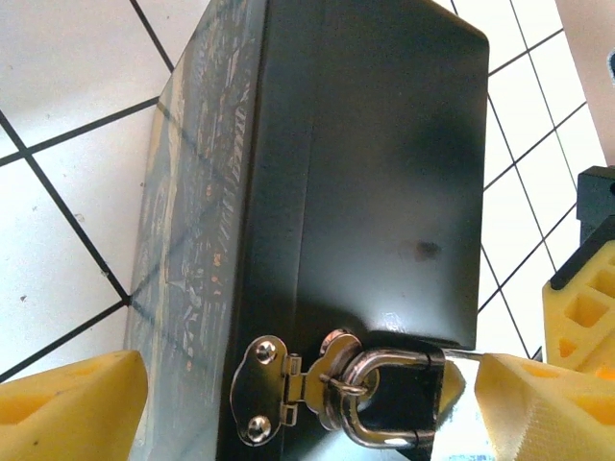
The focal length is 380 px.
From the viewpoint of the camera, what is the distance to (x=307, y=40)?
0.093 m

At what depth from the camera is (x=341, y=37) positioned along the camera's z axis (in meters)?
0.098

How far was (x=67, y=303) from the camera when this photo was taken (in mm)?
216

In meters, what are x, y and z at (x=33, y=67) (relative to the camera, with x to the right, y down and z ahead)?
(-0.153, -0.093, 0.212)

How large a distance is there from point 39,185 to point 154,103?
8.3 centimetres

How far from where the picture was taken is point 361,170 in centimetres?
9.9

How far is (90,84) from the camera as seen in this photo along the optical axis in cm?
22.6

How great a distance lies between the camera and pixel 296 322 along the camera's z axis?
8.8 cm

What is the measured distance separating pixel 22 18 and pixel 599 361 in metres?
0.308

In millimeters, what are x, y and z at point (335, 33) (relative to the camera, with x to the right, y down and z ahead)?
(8, -51, 97)

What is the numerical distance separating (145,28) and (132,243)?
138mm

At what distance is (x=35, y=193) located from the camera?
21.1 centimetres

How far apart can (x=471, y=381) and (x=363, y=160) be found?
0.224ft

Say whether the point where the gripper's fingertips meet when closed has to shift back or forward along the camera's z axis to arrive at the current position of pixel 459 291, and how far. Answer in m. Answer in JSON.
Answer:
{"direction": "forward", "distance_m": 0.022}

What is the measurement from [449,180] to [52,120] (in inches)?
8.63

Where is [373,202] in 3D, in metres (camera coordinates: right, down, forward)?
(0.018, -0.008, 0.101)

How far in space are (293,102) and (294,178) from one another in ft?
0.060

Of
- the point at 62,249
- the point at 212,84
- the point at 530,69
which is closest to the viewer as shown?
the point at 212,84

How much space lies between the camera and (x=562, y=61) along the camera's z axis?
1.577ft

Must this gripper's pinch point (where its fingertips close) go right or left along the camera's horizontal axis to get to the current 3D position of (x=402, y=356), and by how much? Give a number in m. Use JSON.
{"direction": "right", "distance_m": 0.023}

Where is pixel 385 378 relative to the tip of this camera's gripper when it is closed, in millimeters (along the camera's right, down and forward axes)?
(18, 2, 0)

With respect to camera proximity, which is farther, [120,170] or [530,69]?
[530,69]

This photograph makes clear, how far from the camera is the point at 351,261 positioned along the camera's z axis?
0.096m

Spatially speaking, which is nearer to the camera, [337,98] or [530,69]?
[337,98]

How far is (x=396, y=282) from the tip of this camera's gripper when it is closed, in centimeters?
3.3

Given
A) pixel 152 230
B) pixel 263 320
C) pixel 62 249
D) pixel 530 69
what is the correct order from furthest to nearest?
pixel 530 69 > pixel 62 249 > pixel 152 230 > pixel 263 320

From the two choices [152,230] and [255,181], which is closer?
[255,181]
